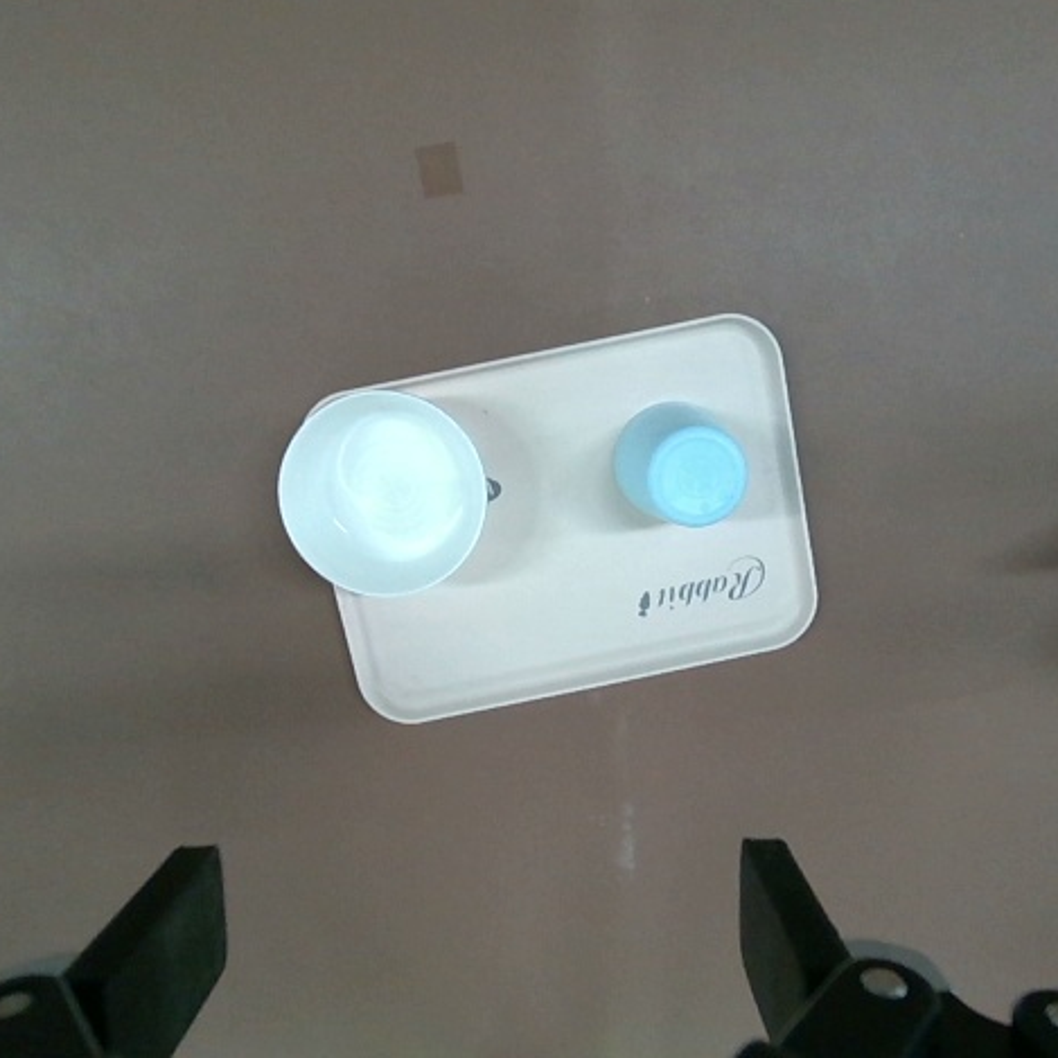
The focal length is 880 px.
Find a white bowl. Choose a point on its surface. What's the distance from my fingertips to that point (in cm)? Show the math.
Where the fingertips would meet: pixel (486, 857), depth ≈ 16.4 cm
White bowl: pixel (382, 490), depth ≈ 54.1 cm
Forward = object depth - fingertip depth = 54.1 - 16.4 = 37.7 cm
Right of the fingertips ≈ -8.8 cm
Down from the fingertips ≈ -8.4 cm
Straight-line distance = sqrt(forward^2 + right^2 + down^2) = sqrt(37.7^2 + (-8.8)^2 + (-8.4)^2) = 39.6 cm
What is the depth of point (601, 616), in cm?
57.8
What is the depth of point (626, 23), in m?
0.517
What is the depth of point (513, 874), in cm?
60.7
